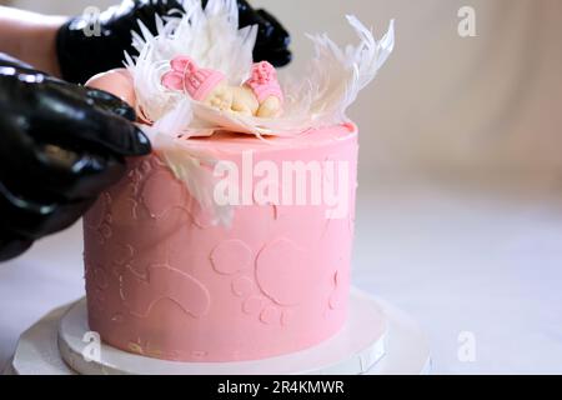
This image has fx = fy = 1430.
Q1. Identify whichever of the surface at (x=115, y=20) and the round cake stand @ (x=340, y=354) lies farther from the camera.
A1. The surface at (x=115, y=20)

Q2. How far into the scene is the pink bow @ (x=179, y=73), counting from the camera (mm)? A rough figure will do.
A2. 957 mm

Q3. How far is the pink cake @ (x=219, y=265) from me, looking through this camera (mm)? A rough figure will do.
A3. 913 mm

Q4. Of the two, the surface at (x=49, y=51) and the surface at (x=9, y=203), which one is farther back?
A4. The surface at (x=49, y=51)

